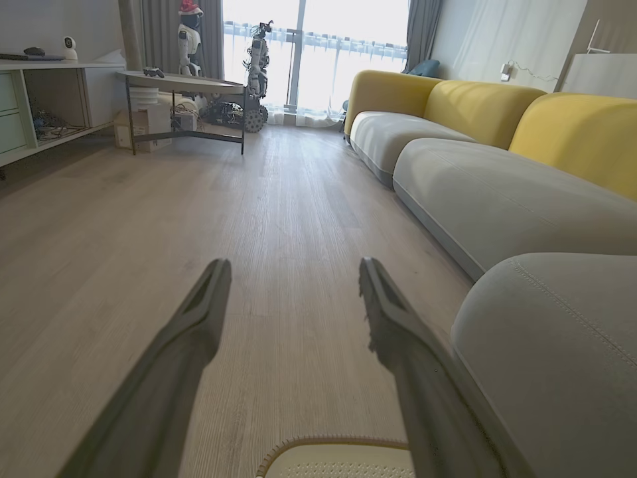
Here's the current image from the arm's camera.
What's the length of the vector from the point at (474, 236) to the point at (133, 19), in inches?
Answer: Close to 108.4 inches.
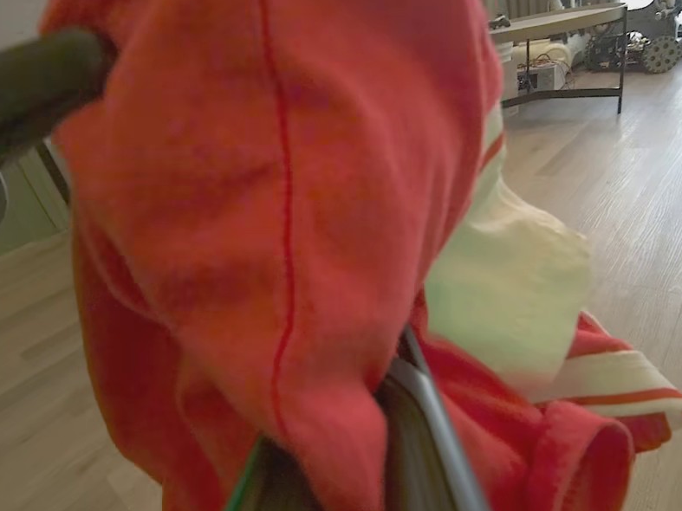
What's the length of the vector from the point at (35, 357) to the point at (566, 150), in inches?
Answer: Close to 76.7 inches.
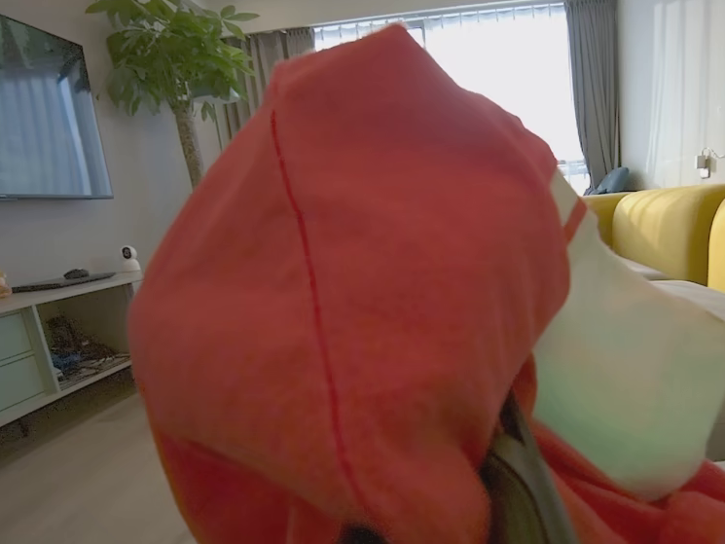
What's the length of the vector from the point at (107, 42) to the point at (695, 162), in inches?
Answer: Close to 124.7 inches.
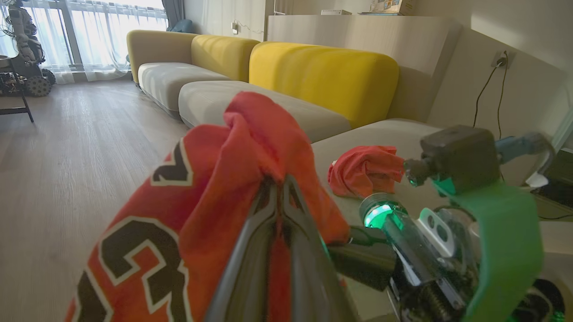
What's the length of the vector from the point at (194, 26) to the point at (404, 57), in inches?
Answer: Close to 119.2 inches.
